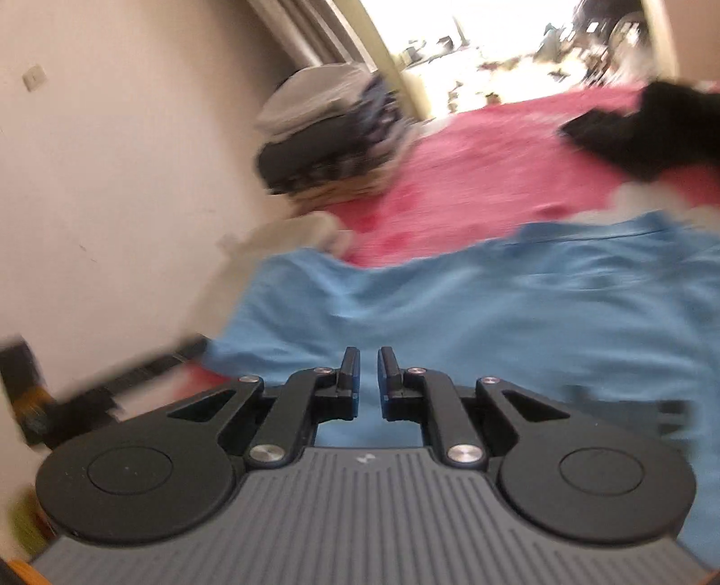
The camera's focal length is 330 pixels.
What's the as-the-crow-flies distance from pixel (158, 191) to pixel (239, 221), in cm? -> 38.7
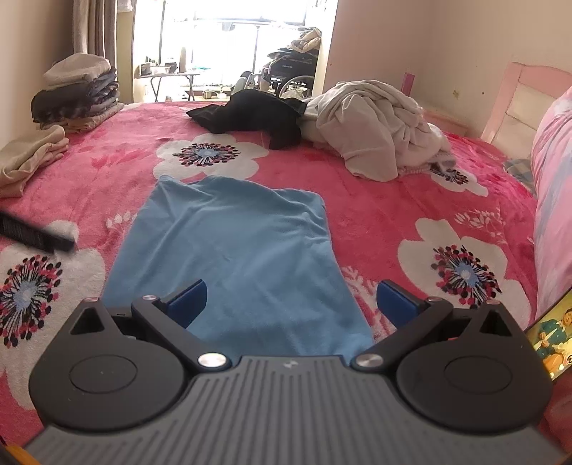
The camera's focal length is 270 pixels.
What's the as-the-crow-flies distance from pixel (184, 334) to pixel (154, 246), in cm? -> 22.4
